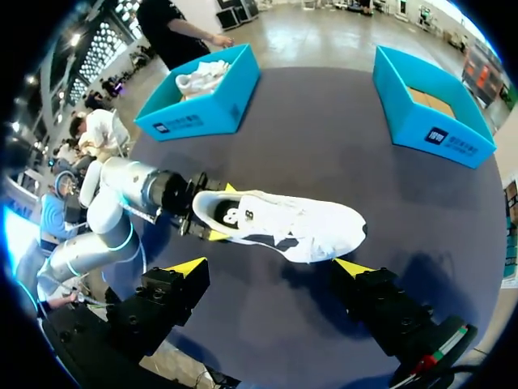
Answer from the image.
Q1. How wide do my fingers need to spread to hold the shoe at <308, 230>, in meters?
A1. around 0.085 m

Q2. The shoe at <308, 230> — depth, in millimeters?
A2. around 242 mm

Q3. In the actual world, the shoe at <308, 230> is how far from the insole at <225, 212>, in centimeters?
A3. around 16.0 cm

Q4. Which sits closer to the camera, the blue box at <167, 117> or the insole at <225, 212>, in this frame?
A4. the insole

